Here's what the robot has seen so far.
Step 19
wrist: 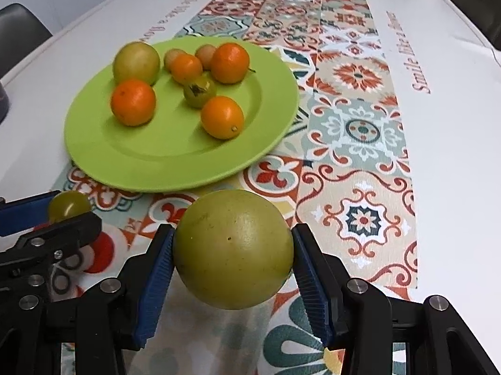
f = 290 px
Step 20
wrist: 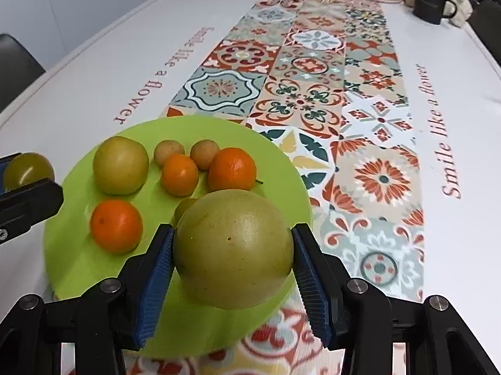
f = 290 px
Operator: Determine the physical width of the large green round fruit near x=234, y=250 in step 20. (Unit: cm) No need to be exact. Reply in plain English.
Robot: The physical width of the large green round fruit near x=234, y=250 in step 20 comes out to 4 cm.
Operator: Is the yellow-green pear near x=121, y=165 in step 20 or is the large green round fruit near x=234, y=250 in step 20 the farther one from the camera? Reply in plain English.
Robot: Between the yellow-green pear near x=121, y=165 in step 20 and the large green round fruit near x=234, y=250 in step 20, the one lying at greater depth is the yellow-green pear.
